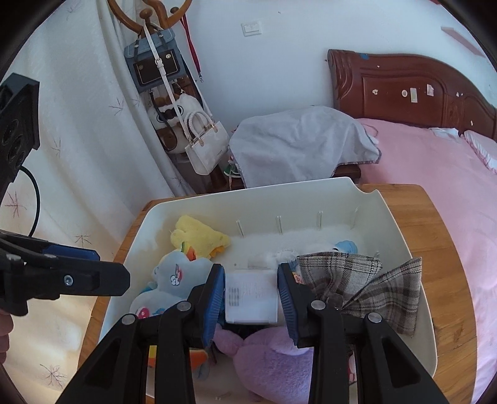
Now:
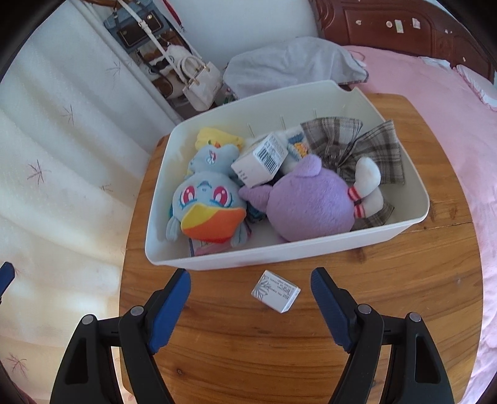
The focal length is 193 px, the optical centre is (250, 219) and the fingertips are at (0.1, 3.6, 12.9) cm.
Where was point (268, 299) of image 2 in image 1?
out of view
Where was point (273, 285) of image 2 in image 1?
out of view
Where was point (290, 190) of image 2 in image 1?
[261, 365]
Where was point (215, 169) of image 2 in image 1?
[178, 294]
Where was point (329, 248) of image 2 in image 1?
out of view
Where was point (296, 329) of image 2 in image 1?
out of view
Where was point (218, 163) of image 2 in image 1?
[182, 285]
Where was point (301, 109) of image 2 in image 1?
[304, 211]
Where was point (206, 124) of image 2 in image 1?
[188, 211]
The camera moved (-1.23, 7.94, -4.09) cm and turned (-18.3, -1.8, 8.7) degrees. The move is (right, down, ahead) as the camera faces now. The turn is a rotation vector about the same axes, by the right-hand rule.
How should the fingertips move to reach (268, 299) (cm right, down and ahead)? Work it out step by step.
Same point in image 1: out of view, so can't triangulate
Estimated depth ≈ 18.0 cm
Right of the camera ≈ 1.8 cm
Down from the camera ≈ 7.9 cm
Offset = (right, down, depth) − fingertips = (1.8, 7.9, 18.0) − (0.1, 3.6, 12.9) = (1.7, 4.3, 5.1) cm
Between the fingers? no
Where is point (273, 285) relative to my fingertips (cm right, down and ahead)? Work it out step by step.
Same point in image 1: out of view, so can't triangulate
Estimated depth ≈ 18.4 cm
Right of the camera ≈ 2.2 cm
Down from the camera ≈ 6.6 cm
Offset = (right, down, depth) − fingertips = (2.2, 6.6, 18.4) − (0.1, 3.6, 12.9) = (2.1, 3.0, 5.5) cm
Between the fingers? no
